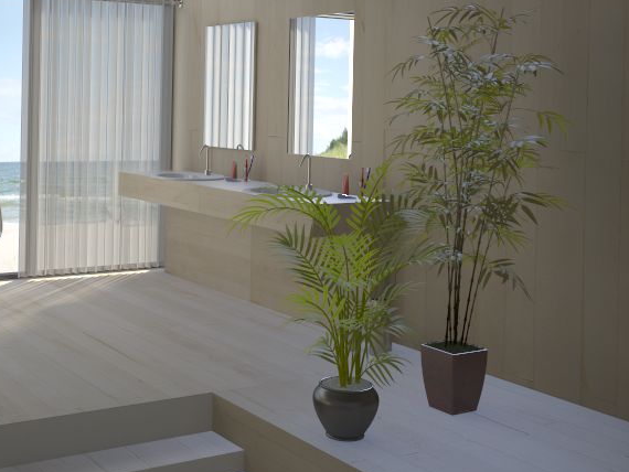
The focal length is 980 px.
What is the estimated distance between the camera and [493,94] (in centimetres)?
400

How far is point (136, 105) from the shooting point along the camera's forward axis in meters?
7.20

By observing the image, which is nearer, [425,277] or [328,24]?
[425,277]

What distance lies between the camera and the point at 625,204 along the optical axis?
14.1 ft

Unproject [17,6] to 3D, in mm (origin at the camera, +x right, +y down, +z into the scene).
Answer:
(-5135, -3949, 16206)

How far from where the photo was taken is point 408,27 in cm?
527

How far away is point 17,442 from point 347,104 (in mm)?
2773

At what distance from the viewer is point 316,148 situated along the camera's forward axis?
6.02m

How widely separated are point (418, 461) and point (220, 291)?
320 cm

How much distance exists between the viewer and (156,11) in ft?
23.5

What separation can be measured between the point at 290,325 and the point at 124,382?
1484 millimetres

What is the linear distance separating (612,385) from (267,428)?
4.90 feet

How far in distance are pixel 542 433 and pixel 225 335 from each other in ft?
6.48

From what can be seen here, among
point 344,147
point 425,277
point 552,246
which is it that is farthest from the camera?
point 344,147

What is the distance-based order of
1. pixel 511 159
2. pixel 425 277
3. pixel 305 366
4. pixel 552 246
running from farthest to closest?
pixel 425 277 → pixel 305 366 → pixel 552 246 → pixel 511 159

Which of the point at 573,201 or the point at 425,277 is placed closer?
the point at 573,201

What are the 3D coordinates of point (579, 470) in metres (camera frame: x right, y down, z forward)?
(0.94, 0.83, 3.77)

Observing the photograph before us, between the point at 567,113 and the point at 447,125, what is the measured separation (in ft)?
2.48

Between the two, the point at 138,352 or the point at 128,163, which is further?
the point at 128,163

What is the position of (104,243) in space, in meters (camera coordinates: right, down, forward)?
(-1.55, 0.06, 7.16)

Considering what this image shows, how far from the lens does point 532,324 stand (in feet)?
15.6

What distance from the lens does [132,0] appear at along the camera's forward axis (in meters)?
7.04

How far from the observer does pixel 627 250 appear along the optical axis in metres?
4.30
